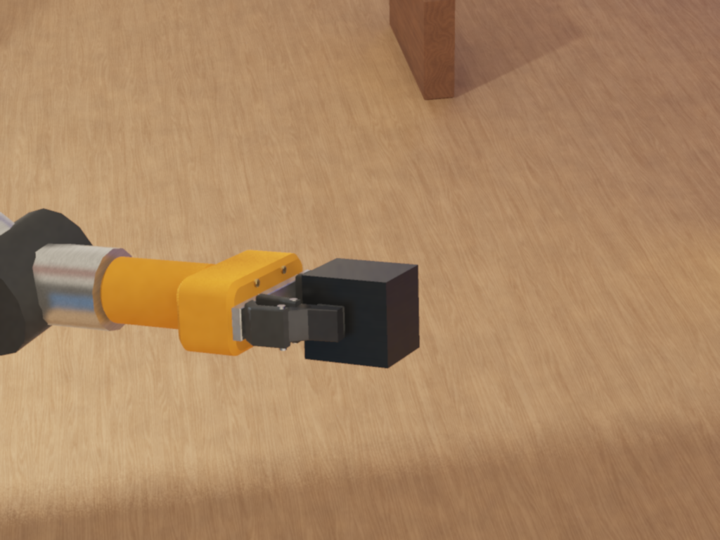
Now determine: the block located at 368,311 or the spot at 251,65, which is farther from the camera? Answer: spot at 251,65
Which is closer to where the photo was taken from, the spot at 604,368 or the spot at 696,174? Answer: spot at 604,368
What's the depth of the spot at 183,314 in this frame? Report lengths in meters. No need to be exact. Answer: 0.9
